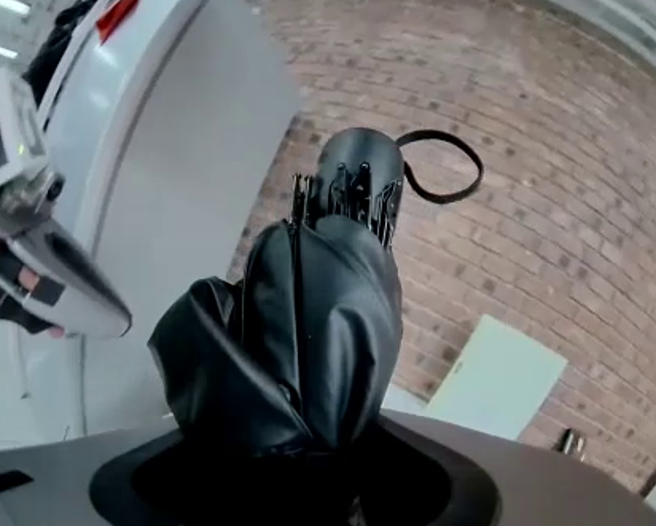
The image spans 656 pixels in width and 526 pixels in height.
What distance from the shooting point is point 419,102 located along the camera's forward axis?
73.5cm

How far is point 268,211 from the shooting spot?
0.87 m

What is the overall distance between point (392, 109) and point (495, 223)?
1.630 ft

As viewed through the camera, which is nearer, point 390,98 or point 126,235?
point 126,235

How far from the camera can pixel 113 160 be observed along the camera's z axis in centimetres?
32.4

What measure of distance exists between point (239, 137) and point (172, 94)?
24.3cm

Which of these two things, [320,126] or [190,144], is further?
[320,126]

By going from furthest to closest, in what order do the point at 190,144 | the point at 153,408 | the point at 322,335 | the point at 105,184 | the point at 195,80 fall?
the point at 153,408, the point at 190,144, the point at 195,80, the point at 105,184, the point at 322,335

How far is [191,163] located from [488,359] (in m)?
0.88

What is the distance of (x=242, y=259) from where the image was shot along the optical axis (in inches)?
35.10

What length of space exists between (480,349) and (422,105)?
0.77m

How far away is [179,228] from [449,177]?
0.79m

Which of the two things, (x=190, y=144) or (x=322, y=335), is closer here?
(x=322, y=335)

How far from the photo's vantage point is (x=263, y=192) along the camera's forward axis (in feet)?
2.89

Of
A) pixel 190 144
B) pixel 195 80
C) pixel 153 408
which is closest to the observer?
pixel 195 80

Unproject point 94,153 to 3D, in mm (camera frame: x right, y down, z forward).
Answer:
(-390, -202, 291)

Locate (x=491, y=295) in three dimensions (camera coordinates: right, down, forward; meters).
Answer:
(0.493, 0.088, 0.661)

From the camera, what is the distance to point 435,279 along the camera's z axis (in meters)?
0.71

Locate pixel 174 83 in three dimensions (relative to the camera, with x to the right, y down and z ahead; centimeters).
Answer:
(-28.5, -35.9, 36.3)

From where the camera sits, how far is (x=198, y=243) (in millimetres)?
636

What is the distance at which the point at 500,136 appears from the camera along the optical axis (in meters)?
0.66

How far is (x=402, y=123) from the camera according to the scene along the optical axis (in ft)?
2.46

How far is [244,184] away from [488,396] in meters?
0.92
